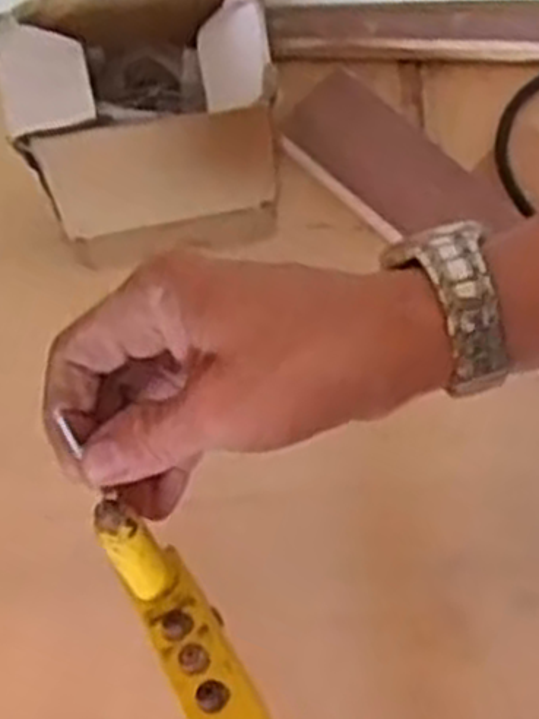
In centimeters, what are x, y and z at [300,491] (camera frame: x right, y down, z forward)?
(1.5, 6.3, 54.5)

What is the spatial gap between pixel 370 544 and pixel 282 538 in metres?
0.042

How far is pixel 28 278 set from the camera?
606 mm

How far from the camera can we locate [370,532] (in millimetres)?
542

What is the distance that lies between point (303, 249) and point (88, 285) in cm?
11.4

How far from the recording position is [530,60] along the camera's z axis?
0.639 metres

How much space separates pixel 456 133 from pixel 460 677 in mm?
291

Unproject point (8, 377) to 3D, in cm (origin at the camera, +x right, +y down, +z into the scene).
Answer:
(-13.0, 1.0, 58.1)

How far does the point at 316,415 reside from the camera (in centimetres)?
37.8

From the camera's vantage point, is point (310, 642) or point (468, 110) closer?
point (310, 642)

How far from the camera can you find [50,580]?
54.6 cm

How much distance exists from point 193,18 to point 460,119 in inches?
6.06

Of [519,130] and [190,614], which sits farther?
[519,130]

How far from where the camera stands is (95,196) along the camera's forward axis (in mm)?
595

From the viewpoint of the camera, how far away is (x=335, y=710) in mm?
519

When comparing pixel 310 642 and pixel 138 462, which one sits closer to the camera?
pixel 138 462

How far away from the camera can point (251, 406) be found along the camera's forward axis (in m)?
0.372

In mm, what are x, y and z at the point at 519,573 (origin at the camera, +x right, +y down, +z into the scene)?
(119, 102, 536)

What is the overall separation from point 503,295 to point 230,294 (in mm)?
89

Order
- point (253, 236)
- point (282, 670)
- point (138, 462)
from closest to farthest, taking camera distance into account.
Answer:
point (138, 462) < point (282, 670) < point (253, 236)

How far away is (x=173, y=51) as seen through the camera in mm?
609

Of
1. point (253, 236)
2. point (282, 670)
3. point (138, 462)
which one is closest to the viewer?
point (138, 462)

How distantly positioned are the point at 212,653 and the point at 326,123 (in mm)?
300
